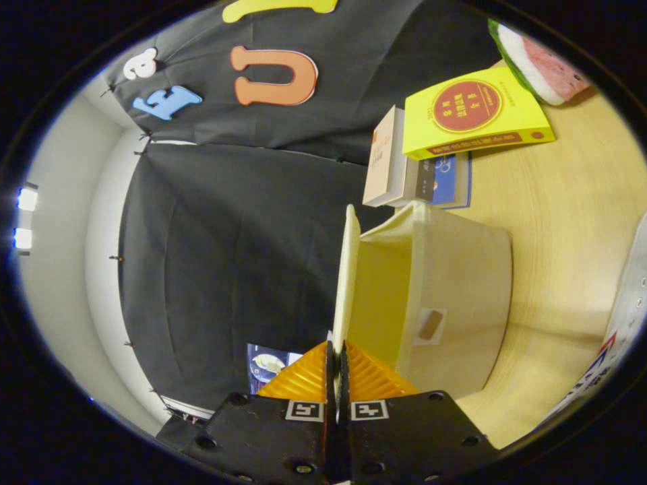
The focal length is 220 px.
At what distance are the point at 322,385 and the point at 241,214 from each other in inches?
36.44

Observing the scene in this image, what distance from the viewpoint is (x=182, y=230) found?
912 mm

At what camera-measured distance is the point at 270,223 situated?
35.67 inches

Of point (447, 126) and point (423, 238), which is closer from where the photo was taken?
point (423, 238)

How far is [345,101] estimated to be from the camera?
51.6 centimetres

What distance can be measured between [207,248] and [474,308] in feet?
3.366

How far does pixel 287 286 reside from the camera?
93.5cm

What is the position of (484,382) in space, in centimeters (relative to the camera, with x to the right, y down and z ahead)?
(20.2, 20.7, 15.7)

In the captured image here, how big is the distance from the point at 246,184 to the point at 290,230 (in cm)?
31.3

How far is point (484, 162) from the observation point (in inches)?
10.39

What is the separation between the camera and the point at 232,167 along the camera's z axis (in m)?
0.877

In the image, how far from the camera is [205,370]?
3.269 ft

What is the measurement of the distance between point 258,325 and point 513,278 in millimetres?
1029

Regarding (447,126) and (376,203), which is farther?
(376,203)

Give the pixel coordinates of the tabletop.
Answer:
(565, 223)

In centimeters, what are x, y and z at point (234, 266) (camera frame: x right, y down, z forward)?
(-40.5, 12.1, 92.7)

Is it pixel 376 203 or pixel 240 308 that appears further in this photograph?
pixel 240 308

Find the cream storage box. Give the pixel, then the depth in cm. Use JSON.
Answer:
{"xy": [464, 296], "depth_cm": 16.8}

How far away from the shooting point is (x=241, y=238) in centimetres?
91.7
